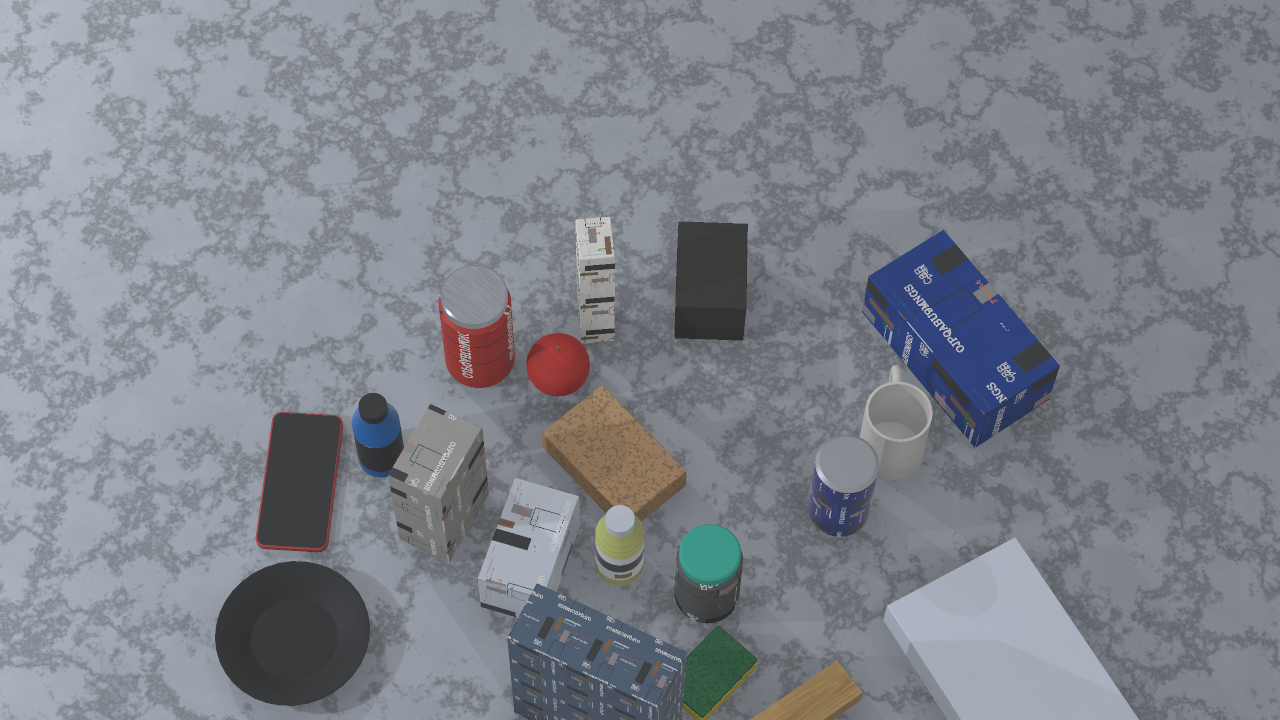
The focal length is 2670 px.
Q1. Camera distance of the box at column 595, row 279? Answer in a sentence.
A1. The range from the camera to the box at column 595, row 279 is 9.2 feet.

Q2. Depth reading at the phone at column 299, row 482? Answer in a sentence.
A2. From where the picture was taken, the phone at column 299, row 482 is about 9.3 feet away.

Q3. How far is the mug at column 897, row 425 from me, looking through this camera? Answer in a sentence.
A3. From where the picture was taken, the mug at column 897, row 425 is about 9.5 feet away.

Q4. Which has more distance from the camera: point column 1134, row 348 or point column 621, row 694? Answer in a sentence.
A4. Of point column 621, row 694 and point column 1134, row 348, the one with the larger depth is point column 1134, row 348.

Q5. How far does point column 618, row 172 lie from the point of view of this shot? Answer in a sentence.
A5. Relative to the camera, point column 618, row 172 sits at a depth of 10.0 feet.

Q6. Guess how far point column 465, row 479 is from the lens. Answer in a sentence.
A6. The distance from the camera to point column 465, row 479 is 9.0 feet.

